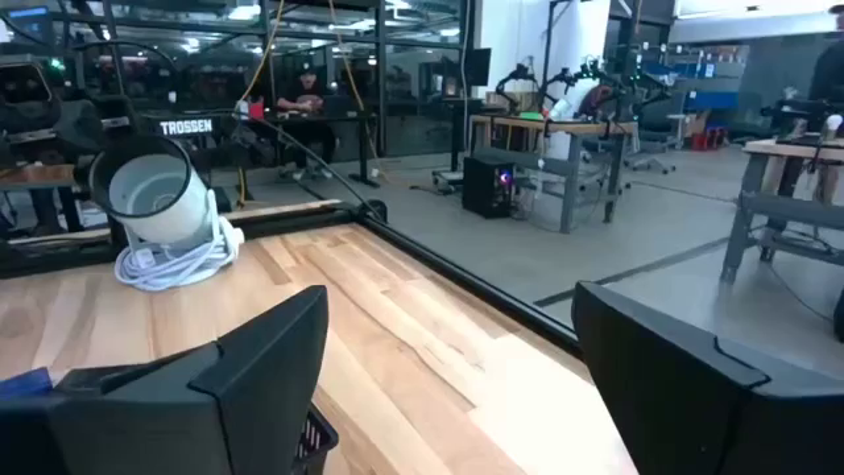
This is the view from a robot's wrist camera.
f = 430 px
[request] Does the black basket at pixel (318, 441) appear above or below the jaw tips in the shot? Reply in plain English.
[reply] The black basket at pixel (318, 441) appears below the jaw tips in the shot.
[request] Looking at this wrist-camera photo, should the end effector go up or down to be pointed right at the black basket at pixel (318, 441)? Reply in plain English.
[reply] In the wrist camera image, pointing straight at the black basket requires the gripper to move down.
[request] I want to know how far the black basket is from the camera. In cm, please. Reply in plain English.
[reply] Measured from the camera, the black basket is 25.6 centimetres away.
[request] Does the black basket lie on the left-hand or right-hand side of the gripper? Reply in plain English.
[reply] Relative to my fingers, the black basket is on my left.
